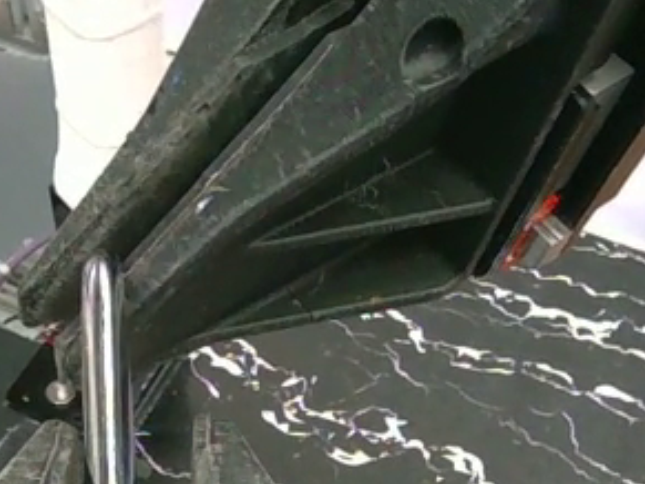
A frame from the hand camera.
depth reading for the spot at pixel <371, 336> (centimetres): 71
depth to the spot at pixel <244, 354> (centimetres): 68
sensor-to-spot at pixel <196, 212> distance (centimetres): 15
